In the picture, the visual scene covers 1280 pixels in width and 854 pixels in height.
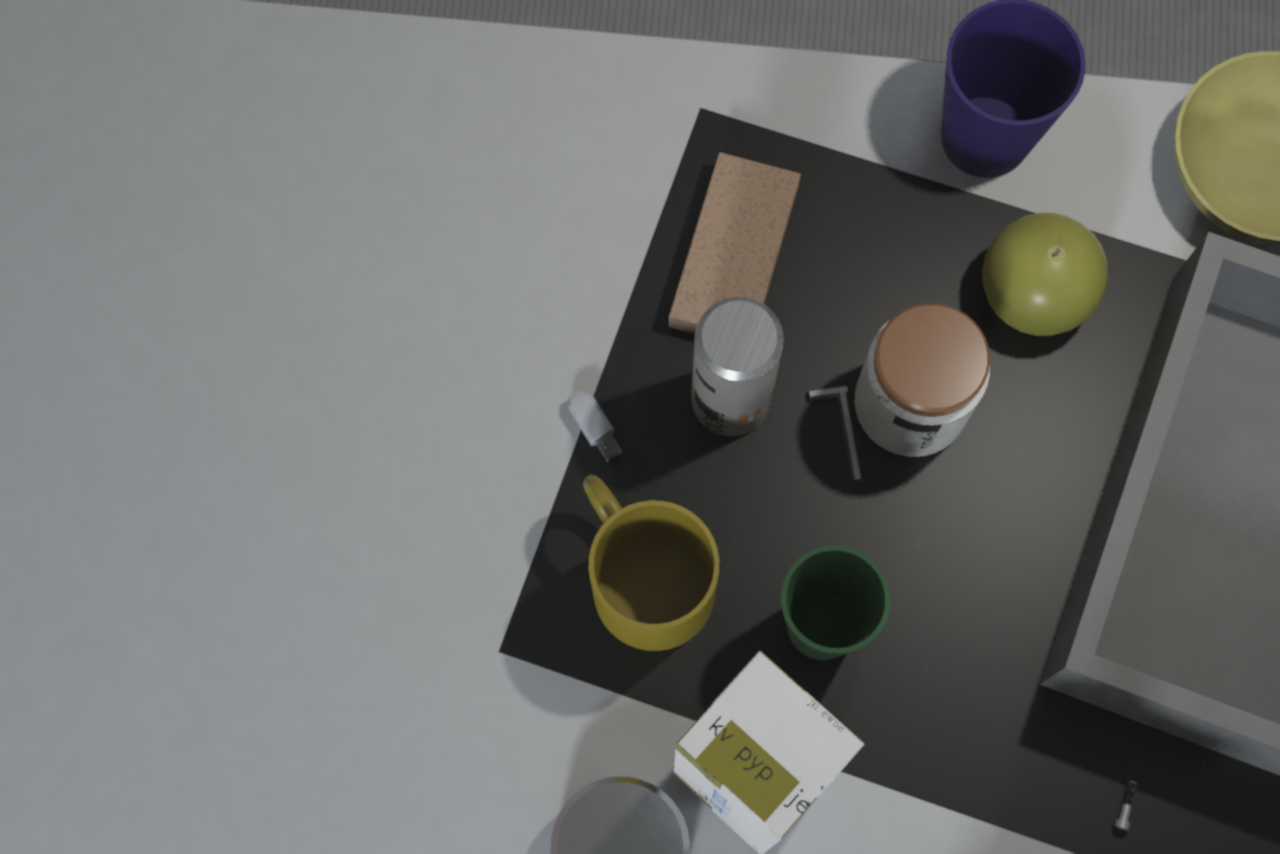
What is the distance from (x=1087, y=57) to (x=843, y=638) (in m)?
1.310

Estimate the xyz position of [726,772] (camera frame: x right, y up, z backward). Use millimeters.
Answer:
(45, -182, -958)

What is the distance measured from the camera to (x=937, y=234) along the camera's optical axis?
124.8cm

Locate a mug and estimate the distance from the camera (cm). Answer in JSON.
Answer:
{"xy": [651, 570], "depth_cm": 118.3}

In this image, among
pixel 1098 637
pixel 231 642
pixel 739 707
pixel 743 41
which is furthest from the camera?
pixel 743 41

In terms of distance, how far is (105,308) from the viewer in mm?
1241

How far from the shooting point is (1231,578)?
1.179 m

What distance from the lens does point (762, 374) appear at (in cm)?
108.7

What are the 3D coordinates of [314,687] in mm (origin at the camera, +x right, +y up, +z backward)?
(-209, -167, -1170)

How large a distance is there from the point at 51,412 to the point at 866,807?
23.50 inches

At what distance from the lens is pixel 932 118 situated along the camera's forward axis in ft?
4.173

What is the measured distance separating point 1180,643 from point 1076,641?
110 millimetres

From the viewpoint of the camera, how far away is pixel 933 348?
1117mm

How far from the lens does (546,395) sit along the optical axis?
1221 mm

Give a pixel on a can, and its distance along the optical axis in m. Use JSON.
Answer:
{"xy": [735, 365], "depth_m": 1.084}

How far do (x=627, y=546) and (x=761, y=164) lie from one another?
0.277 m

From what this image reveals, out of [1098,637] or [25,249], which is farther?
[25,249]

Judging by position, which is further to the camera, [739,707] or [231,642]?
[231,642]

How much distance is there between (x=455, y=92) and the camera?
128.1 centimetres
